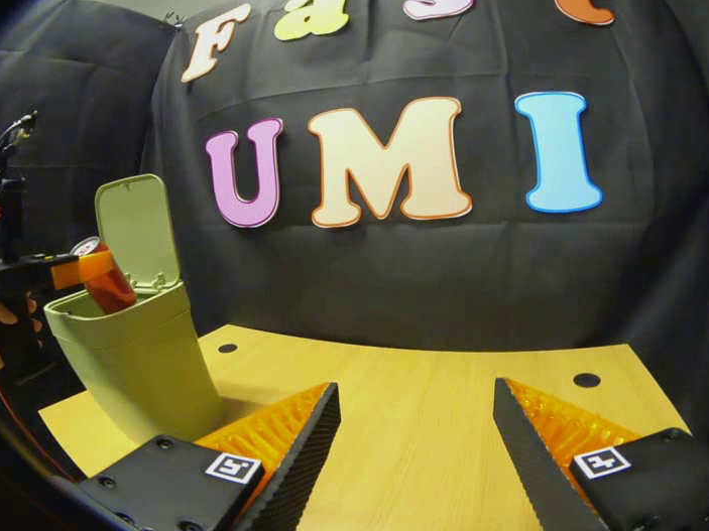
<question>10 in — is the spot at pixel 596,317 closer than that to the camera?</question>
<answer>No</answer>
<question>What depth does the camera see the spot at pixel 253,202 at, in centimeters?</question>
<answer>Somewhere near 84.6 cm.</answer>
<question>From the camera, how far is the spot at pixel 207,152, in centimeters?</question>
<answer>I'd estimate 88.8 cm.</answer>
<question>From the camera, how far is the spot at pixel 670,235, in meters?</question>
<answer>Around 0.460 m.</answer>
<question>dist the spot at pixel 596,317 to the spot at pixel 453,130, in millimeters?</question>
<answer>Close to 603 mm.</answer>
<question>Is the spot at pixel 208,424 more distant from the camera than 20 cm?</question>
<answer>Yes</answer>
